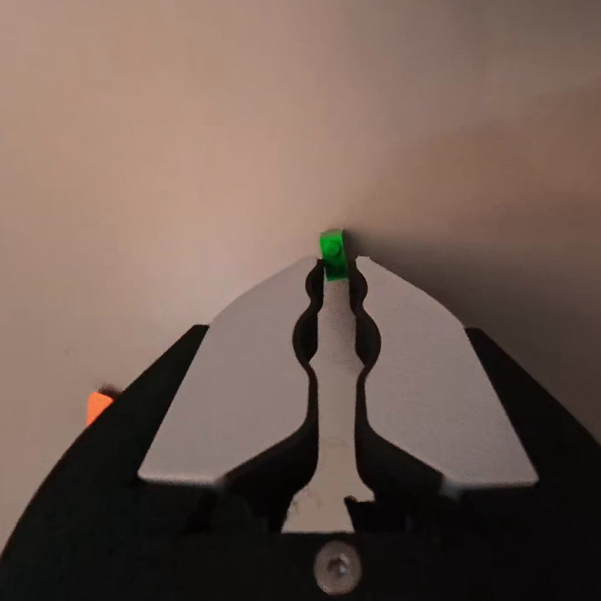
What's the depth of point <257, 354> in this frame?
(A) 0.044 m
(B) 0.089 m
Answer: (B) 0.089 m
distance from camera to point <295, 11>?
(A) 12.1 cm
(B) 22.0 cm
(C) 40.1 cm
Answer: (A) 12.1 cm
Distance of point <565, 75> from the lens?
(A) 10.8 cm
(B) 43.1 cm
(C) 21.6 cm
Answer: (A) 10.8 cm
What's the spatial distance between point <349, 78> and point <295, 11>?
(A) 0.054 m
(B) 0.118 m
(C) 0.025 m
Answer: (C) 0.025 m
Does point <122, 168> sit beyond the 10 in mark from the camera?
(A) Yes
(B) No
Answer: (B) No
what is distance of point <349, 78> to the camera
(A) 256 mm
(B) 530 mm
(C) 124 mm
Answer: (C) 124 mm
